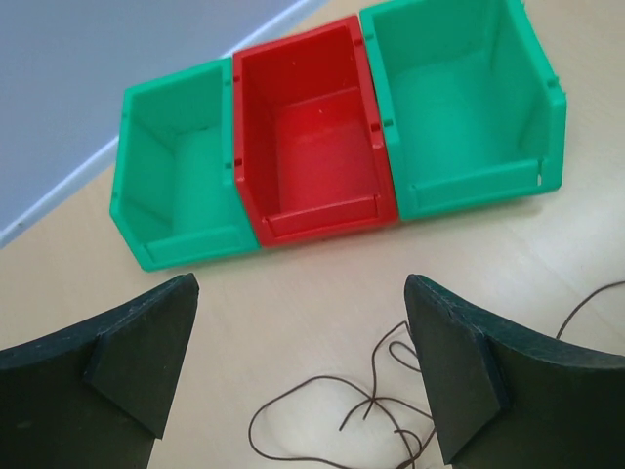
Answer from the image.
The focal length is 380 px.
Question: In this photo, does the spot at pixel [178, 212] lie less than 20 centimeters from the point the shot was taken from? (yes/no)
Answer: no

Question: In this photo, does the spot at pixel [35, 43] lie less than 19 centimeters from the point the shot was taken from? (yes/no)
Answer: no

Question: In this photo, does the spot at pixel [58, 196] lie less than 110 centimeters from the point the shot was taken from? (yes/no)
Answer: yes

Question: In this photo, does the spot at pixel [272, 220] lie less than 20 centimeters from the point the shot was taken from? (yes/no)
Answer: no

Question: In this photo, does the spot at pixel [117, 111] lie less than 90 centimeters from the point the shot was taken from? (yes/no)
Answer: yes

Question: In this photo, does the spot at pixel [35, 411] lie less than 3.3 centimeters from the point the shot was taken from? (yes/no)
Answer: no

